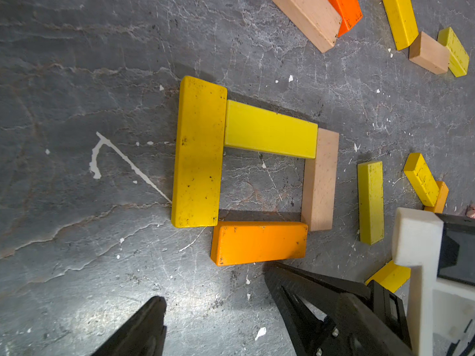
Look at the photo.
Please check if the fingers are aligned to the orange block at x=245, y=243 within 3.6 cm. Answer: yes
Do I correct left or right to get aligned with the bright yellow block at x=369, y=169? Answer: right
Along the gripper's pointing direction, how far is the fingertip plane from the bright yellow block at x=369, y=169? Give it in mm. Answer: 163 mm
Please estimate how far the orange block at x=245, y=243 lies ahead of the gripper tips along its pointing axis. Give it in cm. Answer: 6.8 cm
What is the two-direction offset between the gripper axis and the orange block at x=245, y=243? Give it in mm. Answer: left by 5 mm, down by 22 mm
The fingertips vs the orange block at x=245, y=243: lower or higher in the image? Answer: lower
